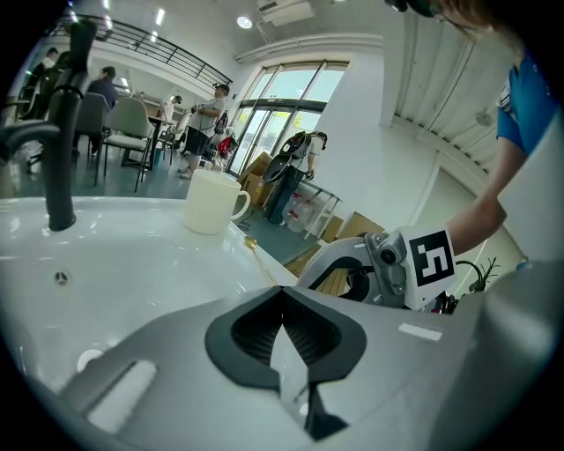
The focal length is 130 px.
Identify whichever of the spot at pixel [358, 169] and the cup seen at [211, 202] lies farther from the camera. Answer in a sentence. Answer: That would be the spot at pixel [358, 169].
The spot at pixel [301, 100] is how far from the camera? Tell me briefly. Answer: Approximately 2.62 m.
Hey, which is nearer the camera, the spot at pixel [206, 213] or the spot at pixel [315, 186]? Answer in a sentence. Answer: The closer one is the spot at pixel [206, 213].
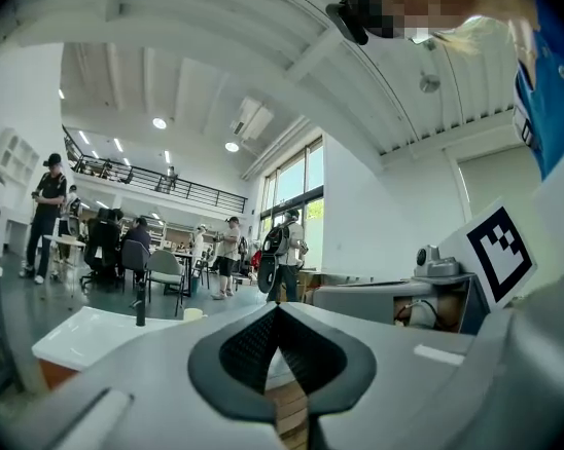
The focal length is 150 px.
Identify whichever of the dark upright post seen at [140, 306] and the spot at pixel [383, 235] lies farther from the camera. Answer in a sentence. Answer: That would be the spot at pixel [383, 235].
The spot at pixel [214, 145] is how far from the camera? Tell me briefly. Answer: Approximately 6.20 m.
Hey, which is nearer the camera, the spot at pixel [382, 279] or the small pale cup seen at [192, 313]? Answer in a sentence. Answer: The closer one is the small pale cup seen at [192, 313].
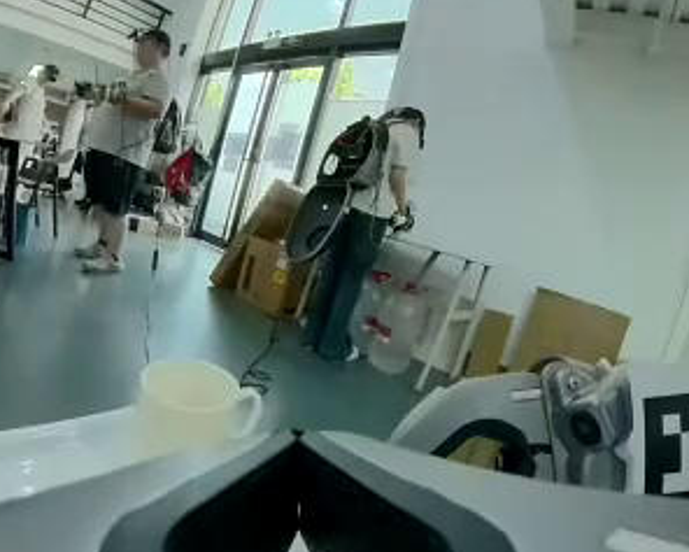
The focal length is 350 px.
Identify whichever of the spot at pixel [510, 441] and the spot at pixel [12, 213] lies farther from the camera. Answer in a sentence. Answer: That would be the spot at pixel [12, 213].
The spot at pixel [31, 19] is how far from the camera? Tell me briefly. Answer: Approximately 2.82 m.
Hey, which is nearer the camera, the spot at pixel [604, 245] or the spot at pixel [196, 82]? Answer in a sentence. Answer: The closer one is the spot at pixel [604, 245].
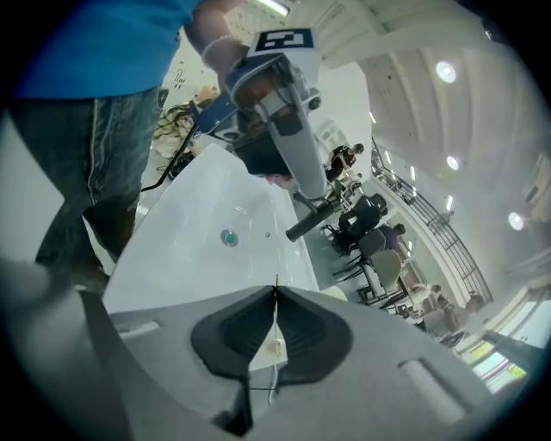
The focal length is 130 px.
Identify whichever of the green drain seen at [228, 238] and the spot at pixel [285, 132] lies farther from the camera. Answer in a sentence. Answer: That would be the green drain seen at [228, 238].
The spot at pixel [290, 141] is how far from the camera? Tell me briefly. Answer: Approximately 0.09 m.
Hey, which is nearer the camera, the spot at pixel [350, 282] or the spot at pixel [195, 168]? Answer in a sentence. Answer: The closer one is the spot at pixel [195, 168].
